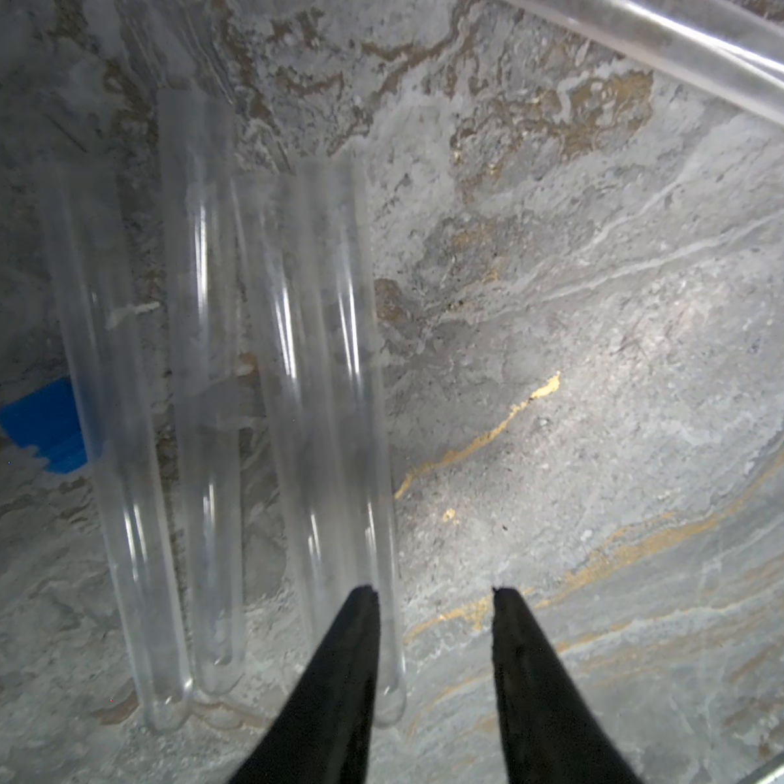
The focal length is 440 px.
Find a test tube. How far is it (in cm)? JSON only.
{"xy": [83, 235], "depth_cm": 10.9}
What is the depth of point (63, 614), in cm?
13.4
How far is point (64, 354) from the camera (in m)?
0.116
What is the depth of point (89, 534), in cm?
12.8
